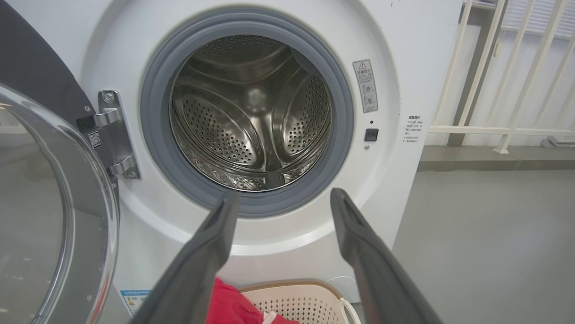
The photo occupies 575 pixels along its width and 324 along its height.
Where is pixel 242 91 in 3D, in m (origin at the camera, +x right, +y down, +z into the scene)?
(-0.129, -0.205, 0.667)

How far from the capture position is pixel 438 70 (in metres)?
0.331

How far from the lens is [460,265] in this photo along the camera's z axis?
695 mm

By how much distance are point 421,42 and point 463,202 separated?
3.146ft

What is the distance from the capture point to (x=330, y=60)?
0.323 metres

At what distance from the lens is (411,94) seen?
0.343m

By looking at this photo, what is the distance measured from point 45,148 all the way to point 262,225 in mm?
325

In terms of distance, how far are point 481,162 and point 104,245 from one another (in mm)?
1709

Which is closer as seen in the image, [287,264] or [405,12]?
[405,12]

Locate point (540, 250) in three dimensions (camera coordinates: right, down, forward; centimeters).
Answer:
(86.3, 30.3, 73.6)

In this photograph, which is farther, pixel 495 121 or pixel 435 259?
pixel 495 121

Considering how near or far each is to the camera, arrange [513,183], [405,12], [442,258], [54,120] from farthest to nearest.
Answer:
[513,183], [442,258], [405,12], [54,120]

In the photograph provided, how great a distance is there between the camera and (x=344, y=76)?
1.110ft

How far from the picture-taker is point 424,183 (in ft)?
3.751

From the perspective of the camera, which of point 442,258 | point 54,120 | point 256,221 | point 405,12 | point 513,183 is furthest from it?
point 513,183

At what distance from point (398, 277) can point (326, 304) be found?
50.3 centimetres

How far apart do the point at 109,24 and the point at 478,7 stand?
1.566 meters

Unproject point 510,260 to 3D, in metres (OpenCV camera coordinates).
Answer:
(0.715, 0.315, 0.704)

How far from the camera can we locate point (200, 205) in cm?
41.2

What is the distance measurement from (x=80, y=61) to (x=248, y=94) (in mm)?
432

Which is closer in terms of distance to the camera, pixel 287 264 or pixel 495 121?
pixel 287 264

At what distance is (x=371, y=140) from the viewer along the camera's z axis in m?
0.388

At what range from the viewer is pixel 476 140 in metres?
1.464
